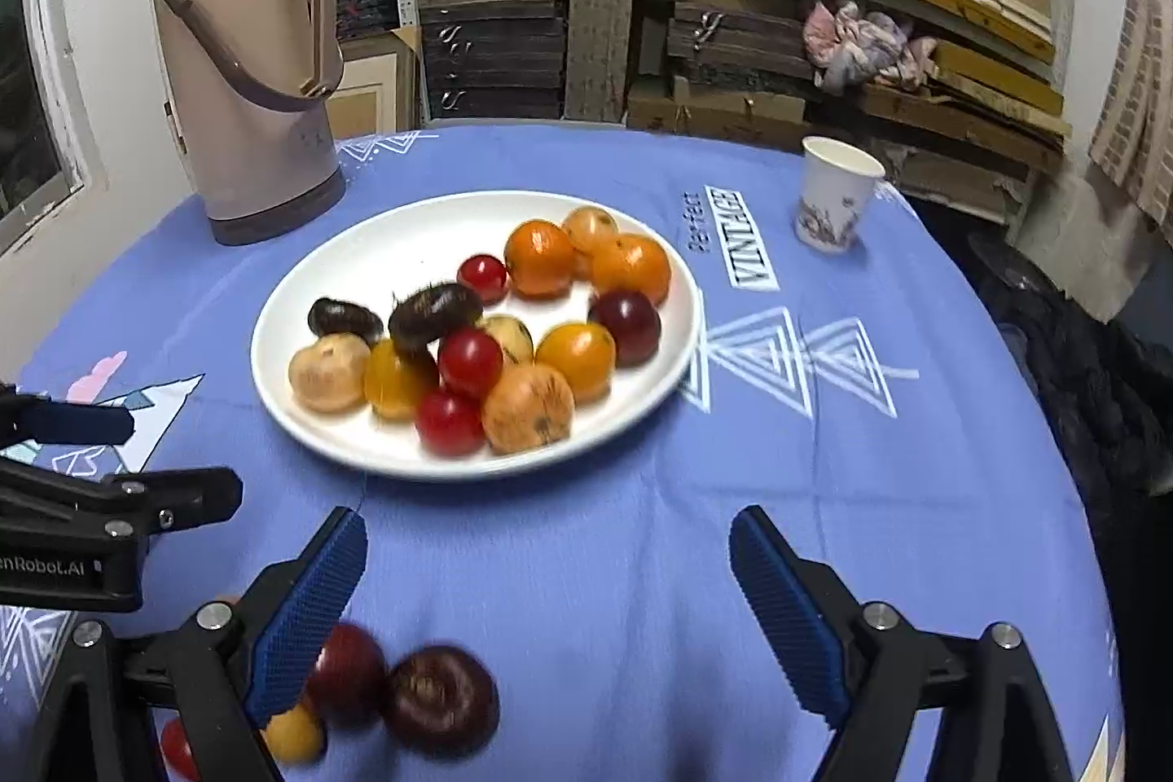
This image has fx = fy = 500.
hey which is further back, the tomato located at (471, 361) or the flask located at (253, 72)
The flask lies farther out.
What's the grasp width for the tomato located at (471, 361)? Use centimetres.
It measures about 3 centimetres.
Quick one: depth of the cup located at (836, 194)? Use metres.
The depth is 0.33 metres.
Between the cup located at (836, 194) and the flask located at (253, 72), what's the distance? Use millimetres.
About 495 millimetres.
